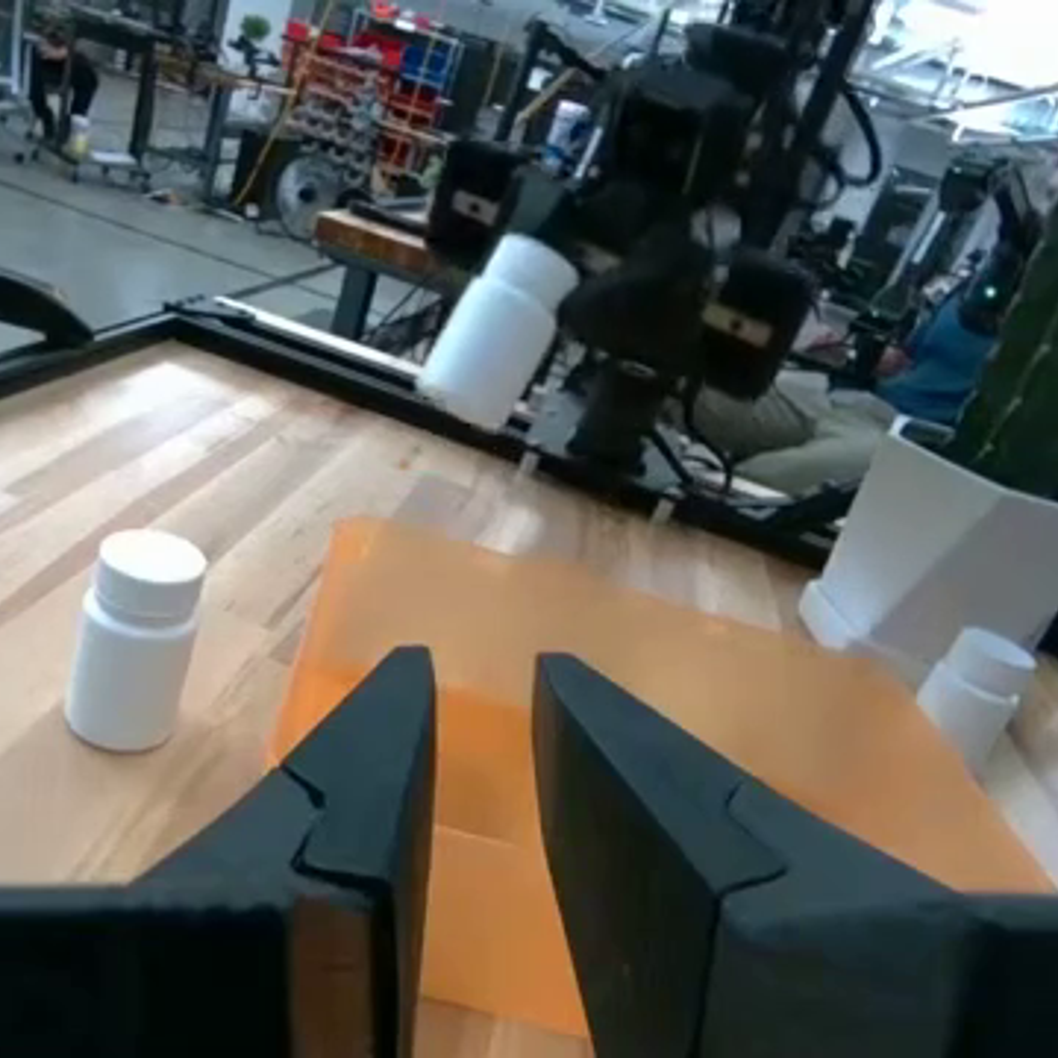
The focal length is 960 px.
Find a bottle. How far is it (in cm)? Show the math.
Position in the image: (148, 571)
Opposite edges: (116, 750), (155, 530)
Size in pixels = √((155 - 116)² + (750 - 530)²) = 223 px
Physical size ≈ 7.9 cm
Distance from the camera = focal length · physical size / size in pixels = 960 · 7.9 / 223 = 34.0 cm
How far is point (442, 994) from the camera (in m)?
0.28
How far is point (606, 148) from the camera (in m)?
0.43
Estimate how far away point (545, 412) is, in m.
0.81
